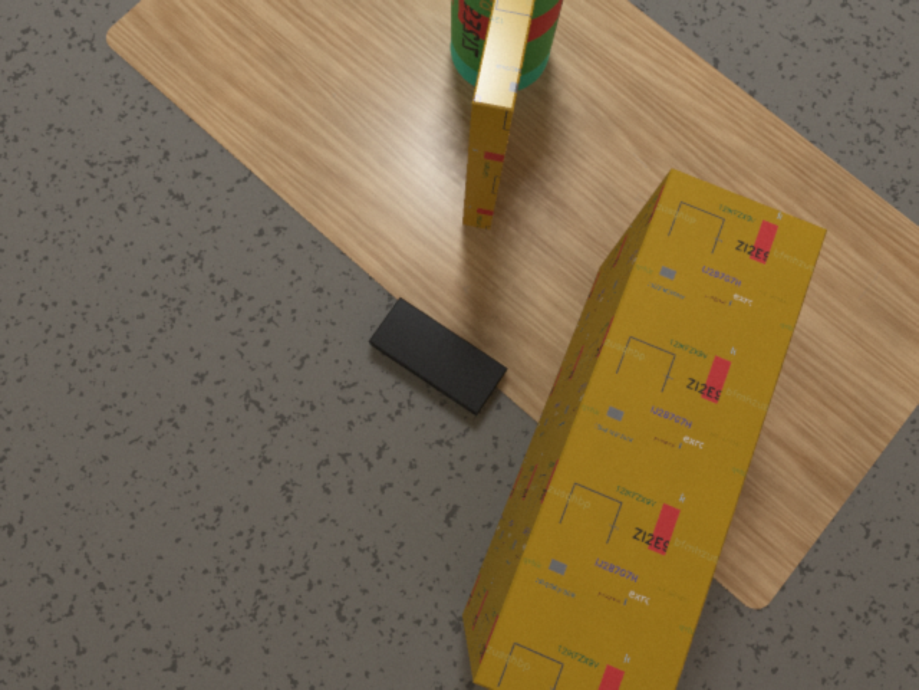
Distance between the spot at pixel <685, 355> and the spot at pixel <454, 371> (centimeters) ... 13.6
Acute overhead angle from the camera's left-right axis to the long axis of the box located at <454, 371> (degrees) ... 34
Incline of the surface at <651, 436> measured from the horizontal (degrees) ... 0
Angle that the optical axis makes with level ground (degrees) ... 79
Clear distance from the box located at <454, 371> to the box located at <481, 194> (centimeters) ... 5.4
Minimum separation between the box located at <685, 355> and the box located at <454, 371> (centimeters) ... 2.5
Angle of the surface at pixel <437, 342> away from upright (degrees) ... 90
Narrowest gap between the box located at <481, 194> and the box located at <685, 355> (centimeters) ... 6.2
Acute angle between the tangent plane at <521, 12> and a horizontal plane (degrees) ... 1
